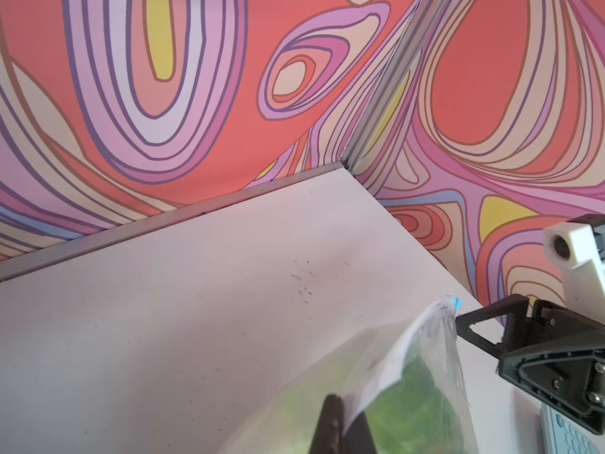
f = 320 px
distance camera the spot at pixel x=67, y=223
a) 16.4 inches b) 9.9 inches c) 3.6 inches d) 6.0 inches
a) 16.4 inches
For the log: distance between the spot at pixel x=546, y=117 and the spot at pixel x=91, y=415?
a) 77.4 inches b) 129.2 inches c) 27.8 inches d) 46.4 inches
c) 27.8 inches
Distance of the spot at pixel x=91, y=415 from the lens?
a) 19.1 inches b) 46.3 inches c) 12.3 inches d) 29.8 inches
c) 12.3 inches
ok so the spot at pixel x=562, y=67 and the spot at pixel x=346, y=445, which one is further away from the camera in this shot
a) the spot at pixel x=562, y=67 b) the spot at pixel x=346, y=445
a) the spot at pixel x=562, y=67
